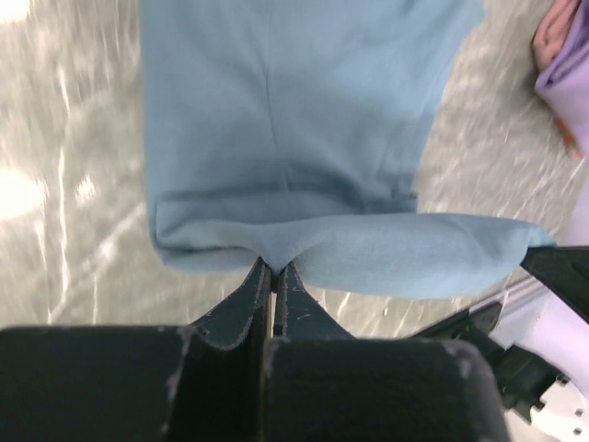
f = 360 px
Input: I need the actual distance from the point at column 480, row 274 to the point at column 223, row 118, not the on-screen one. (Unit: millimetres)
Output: The point at column 223, row 118 lies at a distance from the point at column 480, row 274 of about 205 millimeters.
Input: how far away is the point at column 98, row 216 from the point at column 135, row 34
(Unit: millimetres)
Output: As the crow flies, the point at column 135, row 34 to the point at column 98, row 216 is 120 millimeters.
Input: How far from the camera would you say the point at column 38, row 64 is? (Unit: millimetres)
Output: The camera is separated from the point at column 38, row 64 by 197 millimeters.
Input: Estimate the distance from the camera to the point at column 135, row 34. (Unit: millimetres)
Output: Relative to the camera, the point at column 135, row 34 sits at a depth of 213 millimeters.
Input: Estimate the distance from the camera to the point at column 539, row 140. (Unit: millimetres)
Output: The camera is separated from the point at column 539, row 140 by 476 millimeters.
